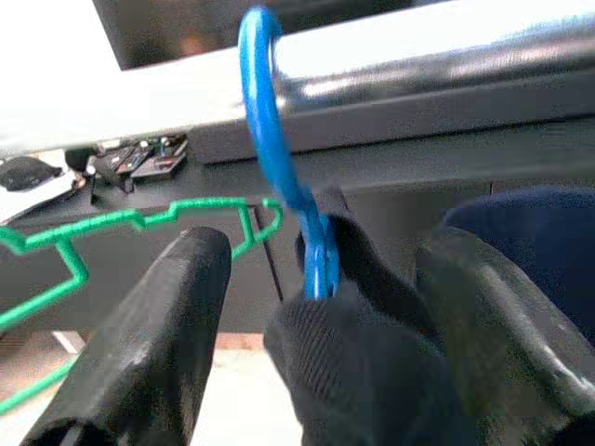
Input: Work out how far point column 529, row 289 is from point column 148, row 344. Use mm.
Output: That's roughly 67 mm.
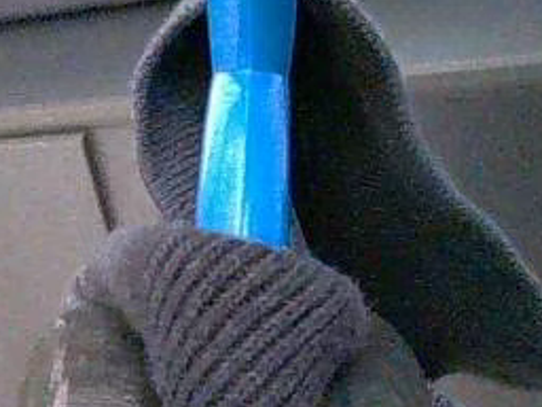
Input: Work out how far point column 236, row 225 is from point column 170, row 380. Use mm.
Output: That's roughly 24 mm.
